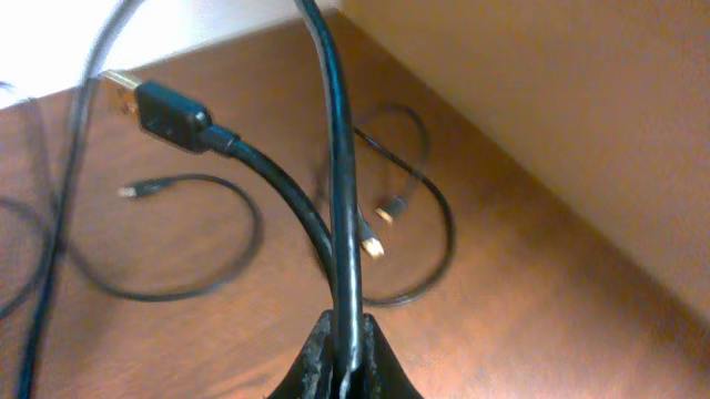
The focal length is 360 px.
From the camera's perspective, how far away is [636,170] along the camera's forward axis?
35.7 centimetres

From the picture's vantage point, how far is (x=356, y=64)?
530 mm

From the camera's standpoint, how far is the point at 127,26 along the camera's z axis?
16.93 inches

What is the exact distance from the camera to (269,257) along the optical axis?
0.35 meters

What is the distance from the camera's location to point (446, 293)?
35.1 centimetres

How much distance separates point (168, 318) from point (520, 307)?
0.33 m

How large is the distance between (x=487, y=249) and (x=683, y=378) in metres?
0.20

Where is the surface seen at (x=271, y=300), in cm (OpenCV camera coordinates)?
(-7.3, 9.3, 32.7)

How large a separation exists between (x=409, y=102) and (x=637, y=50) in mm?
251

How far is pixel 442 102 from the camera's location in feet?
1.66

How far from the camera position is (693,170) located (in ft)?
1.05

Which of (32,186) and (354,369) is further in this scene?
(32,186)

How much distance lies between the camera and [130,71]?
466 mm

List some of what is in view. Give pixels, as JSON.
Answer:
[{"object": "chunky plug", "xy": [155, 105]}]

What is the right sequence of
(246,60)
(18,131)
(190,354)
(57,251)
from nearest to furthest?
(190,354) → (57,251) → (18,131) → (246,60)

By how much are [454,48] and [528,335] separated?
1.143 feet

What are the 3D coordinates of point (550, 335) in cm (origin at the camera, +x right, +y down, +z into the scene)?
(19.0, 13.0, 34.0)
